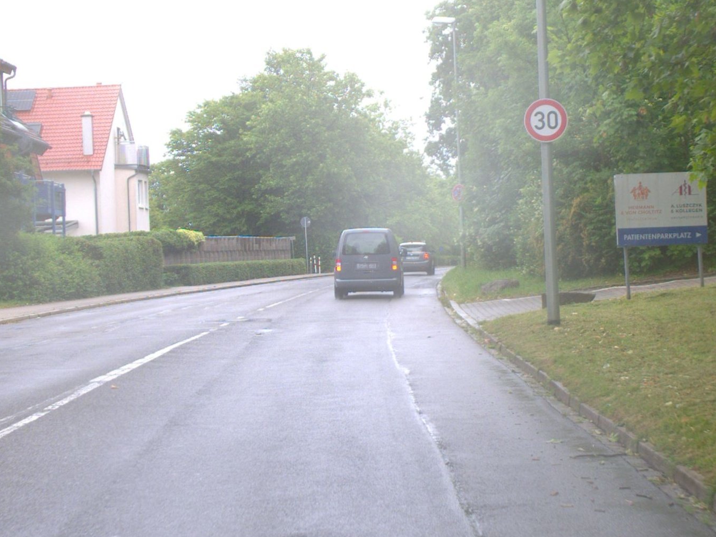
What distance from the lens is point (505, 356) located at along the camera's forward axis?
2270cm

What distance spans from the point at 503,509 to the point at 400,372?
9866 mm

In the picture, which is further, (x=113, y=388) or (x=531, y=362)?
(x=531, y=362)

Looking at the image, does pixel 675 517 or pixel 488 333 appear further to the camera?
pixel 488 333

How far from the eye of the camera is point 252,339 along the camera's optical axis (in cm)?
2759

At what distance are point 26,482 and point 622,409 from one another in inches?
208

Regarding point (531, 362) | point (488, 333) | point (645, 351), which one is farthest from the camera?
point (488, 333)

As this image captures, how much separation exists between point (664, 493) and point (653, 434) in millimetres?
2073

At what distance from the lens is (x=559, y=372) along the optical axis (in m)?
19.1

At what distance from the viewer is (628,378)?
1639cm

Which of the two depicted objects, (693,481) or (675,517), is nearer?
(675,517)

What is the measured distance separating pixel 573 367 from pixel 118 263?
144 feet

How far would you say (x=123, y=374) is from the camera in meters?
20.7

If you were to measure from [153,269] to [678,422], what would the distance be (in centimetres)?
5341

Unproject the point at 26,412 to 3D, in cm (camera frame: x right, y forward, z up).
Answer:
(-305, 1671, -131)

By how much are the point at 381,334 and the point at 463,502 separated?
17852 millimetres

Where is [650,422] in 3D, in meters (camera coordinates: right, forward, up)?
(2.19, 13.62, -1.14)

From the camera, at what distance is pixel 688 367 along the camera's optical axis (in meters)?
17.0

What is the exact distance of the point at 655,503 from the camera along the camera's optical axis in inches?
421

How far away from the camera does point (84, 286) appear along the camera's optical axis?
184 ft

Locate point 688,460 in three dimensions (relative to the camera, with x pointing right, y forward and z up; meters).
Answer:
(2.11, 11.64, -1.22)

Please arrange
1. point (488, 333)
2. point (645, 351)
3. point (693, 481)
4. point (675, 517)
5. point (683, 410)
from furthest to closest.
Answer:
point (488, 333) > point (645, 351) > point (683, 410) > point (693, 481) > point (675, 517)

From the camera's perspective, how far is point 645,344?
20535 millimetres
